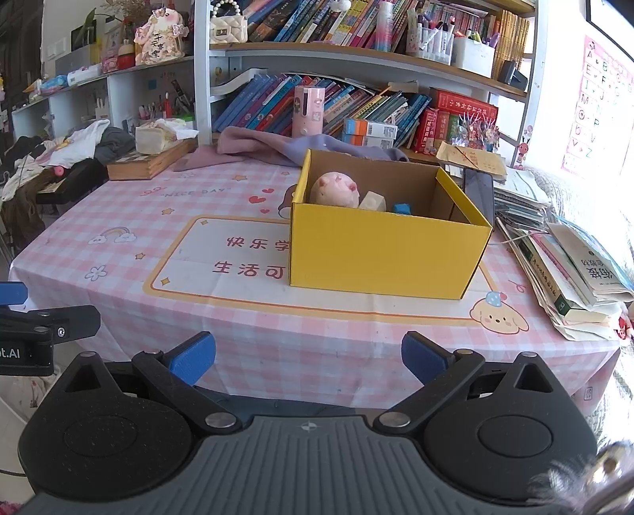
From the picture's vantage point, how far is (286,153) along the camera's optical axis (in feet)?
2.291

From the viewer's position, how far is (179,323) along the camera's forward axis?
343mm

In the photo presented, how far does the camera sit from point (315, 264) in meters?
0.356

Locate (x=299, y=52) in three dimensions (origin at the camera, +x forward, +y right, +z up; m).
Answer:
(0.689, -0.018, 0.602)

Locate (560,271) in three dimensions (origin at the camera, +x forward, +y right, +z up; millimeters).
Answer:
(375, 445, -13)

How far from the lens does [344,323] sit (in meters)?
0.340

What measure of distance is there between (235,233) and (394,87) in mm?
692

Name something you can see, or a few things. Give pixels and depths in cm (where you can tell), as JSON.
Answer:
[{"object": "pale faceted block", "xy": [373, 201], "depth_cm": 47.3}, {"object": "small blue block", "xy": [401, 208]}, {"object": "yellow cardboard box", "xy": [384, 254], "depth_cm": 33.7}, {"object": "round pink plush pig", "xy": [336, 189], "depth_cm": 40.8}]

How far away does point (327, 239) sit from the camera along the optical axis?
1.090 feet

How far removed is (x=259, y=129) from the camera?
0.836 m

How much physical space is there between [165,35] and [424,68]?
75.3 cm

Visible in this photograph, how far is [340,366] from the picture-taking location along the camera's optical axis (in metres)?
0.348

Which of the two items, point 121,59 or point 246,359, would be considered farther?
point 121,59

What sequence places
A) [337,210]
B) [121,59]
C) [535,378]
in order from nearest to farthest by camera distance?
[535,378] < [337,210] < [121,59]

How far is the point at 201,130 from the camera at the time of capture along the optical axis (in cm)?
77.4

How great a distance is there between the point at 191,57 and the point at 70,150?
0.480 meters

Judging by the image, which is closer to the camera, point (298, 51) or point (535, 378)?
point (535, 378)

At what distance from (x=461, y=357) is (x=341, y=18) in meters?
0.889
